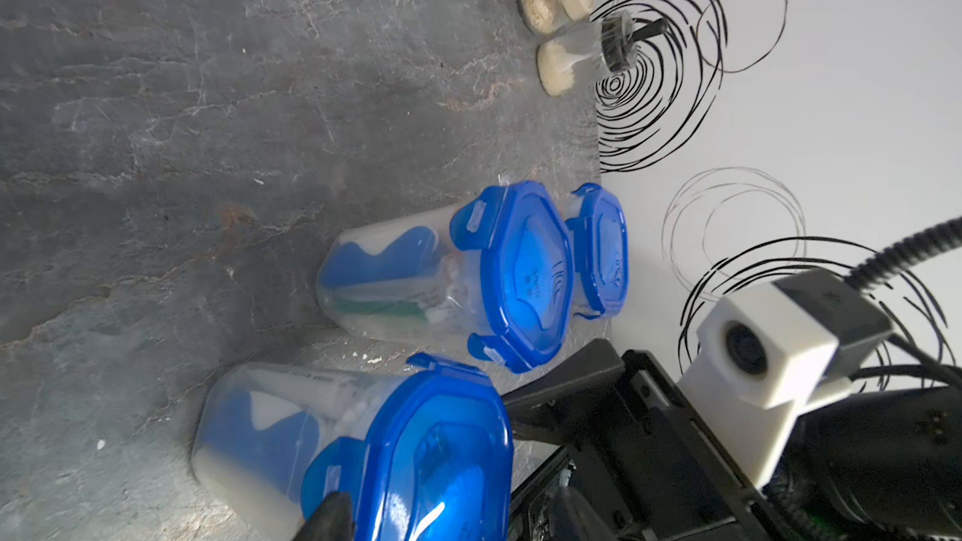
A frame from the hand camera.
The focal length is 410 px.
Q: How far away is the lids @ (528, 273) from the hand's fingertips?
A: 0.118 meters.
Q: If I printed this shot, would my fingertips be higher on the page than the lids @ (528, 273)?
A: No.
